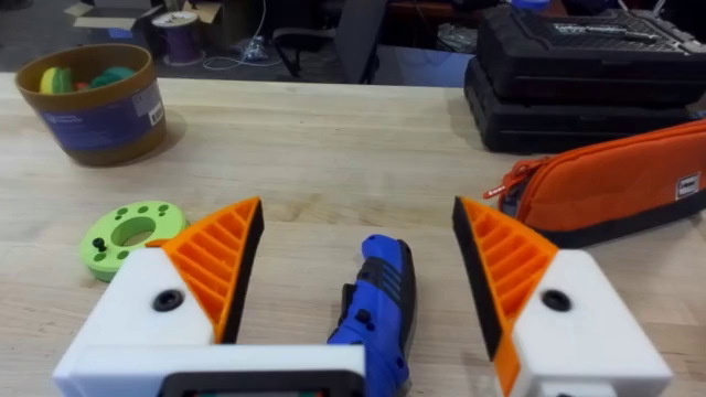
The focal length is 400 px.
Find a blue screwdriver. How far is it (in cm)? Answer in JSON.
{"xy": [375, 291], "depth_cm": 29.5}
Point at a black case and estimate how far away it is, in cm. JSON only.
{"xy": [585, 77], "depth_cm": 43.5}
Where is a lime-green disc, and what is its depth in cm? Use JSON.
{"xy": [130, 233], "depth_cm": 38.2}
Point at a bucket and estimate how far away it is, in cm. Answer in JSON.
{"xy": [94, 100], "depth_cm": 41.3}
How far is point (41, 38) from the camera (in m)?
3.231
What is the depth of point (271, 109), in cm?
57.3
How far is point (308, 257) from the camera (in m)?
0.368
